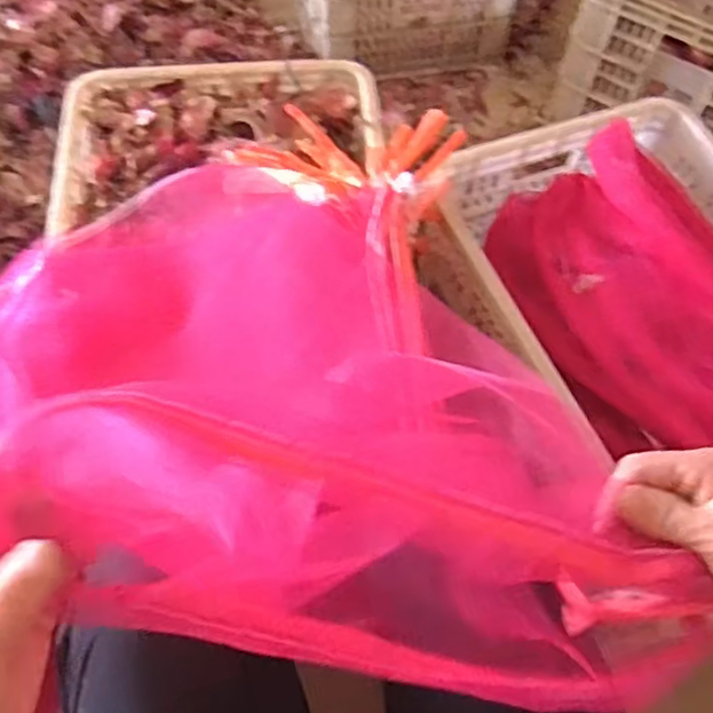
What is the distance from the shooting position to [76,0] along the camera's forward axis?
3.583 ft

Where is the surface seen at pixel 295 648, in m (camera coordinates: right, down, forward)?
(-0.029, 0.140, 0.383)

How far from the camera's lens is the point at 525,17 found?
129.5 cm

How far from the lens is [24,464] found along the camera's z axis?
32.5cm

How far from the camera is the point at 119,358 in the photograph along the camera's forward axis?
2.280 ft

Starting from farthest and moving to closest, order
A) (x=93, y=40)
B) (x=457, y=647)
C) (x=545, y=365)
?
(x=93, y=40) → (x=545, y=365) → (x=457, y=647)

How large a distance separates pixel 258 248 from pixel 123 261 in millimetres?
132

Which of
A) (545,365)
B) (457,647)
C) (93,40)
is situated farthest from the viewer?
(93,40)

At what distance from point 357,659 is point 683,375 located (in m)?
0.476

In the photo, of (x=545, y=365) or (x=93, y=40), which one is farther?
(x=93, y=40)

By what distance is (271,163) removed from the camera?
0.775m

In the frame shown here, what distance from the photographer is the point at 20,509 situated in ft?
1.066

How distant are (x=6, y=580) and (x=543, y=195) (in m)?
0.715

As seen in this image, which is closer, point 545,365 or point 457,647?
point 457,647

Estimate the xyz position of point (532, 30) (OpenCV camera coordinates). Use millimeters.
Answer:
(318, -592, 1294)

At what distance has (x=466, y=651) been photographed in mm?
393

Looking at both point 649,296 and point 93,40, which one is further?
point 93,40

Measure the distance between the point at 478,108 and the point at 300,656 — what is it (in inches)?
42.04

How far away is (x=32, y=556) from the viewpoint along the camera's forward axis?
31.7cm

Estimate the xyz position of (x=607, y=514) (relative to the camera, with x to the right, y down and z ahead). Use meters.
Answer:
(0.133, 0.081, 0.404)

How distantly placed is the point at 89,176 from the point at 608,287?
1.870 feet

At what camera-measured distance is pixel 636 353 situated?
29.46 inches

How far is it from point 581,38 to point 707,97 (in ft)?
0.665
